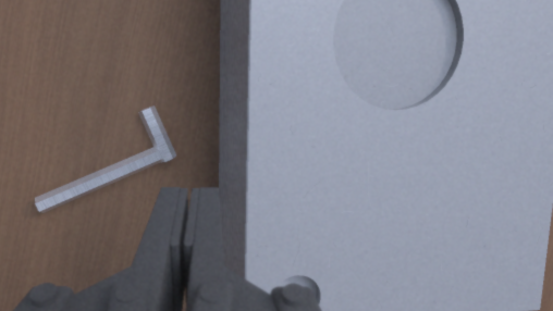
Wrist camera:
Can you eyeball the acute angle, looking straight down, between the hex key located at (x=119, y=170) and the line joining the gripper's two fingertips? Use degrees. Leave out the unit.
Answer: 23
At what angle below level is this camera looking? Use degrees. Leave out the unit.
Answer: 72
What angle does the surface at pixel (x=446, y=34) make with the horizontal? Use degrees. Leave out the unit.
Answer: 0
